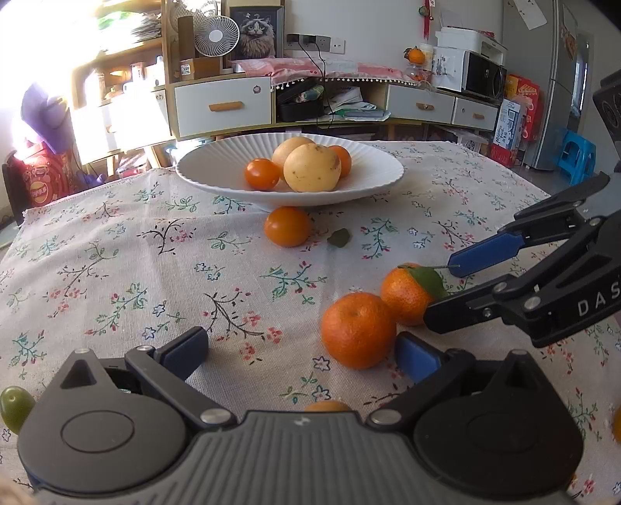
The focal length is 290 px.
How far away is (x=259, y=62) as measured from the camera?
2.996ft

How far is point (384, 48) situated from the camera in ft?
3.920

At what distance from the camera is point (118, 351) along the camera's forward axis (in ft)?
0.452

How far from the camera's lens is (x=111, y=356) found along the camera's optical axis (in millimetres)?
134

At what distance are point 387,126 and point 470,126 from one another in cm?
62.5

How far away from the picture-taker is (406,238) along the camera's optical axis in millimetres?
223

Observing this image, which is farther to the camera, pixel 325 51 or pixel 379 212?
pixel 325 51

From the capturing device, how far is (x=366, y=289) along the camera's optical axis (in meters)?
0.187

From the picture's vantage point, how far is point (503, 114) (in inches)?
52.85

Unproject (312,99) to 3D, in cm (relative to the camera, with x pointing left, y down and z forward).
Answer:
(-4.3, -65.6, 101.1)

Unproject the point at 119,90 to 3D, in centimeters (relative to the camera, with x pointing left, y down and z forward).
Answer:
(68.2, -65.4, 77.4)

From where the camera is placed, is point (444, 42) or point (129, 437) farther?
point (444, 42)

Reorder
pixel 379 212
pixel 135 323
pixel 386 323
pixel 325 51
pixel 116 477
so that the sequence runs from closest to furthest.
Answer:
pixel 116 477 < pixel 386 323 < pixel 135 323 < pixel 379 212 < pixel 325 51

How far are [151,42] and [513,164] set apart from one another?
2136 millimetres

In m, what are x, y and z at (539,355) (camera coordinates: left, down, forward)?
(-0.151, 0.057, 0.130)

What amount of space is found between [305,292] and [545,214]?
16.5 cm

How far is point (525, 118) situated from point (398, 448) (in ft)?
7.115

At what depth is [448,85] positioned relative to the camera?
4.083ft

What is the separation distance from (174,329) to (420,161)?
38.4 cm

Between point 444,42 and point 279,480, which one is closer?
point 279,480

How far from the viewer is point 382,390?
0.426ft

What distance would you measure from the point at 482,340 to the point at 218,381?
153 millimetres

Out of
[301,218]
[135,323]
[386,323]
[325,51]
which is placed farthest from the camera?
[325,51]
